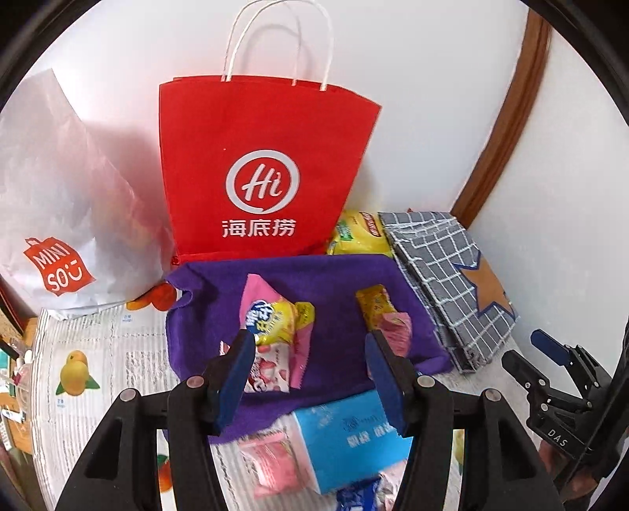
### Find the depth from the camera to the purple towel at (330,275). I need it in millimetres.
Depth: 380 millimetres.

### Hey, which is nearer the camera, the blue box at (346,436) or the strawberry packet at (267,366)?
The blue box is nearer.

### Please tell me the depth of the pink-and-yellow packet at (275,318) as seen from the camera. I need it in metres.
It's roughly 0.247 metres from the lens.

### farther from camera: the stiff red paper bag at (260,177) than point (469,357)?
No.

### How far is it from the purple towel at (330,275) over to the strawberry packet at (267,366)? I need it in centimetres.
Best guess: 18.8 centimetres.

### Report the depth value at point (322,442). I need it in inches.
It's about 6.8 inches away.

